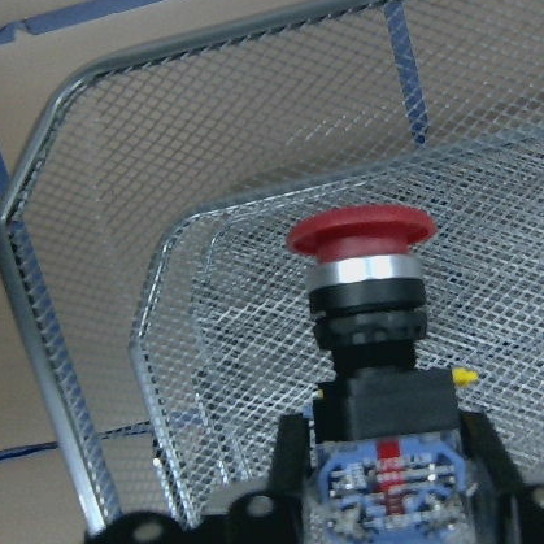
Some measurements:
what in-plane offset gets the end effector aligned with the button near (360, 235) in the wrist cam view Depth aside, aligning with the button near (360, 235) needs a move of 0.7 cm left and 5.8 cm up.
